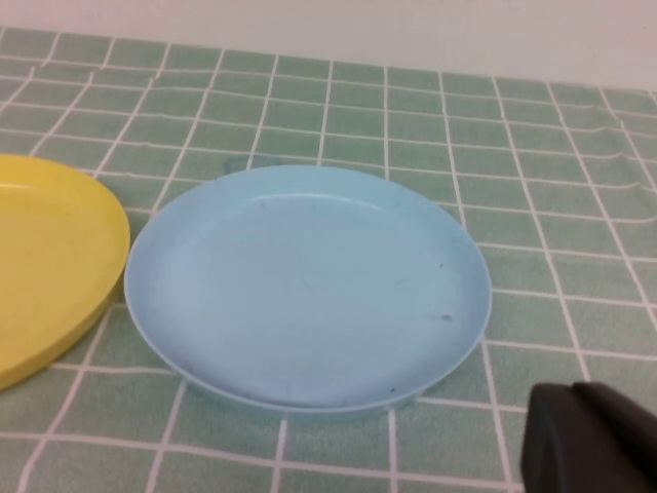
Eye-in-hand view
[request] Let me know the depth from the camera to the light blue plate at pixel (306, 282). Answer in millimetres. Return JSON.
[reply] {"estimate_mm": 344}
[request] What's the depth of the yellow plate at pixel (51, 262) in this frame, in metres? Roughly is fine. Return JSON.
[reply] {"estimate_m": 0.35}
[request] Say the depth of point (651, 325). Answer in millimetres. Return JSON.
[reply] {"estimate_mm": 347}
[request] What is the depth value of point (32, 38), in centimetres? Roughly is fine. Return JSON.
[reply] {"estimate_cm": 56}
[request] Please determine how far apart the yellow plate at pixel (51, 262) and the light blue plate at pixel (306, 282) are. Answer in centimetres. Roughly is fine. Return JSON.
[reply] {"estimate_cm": 14}
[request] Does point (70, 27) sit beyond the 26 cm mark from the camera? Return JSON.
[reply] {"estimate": true}
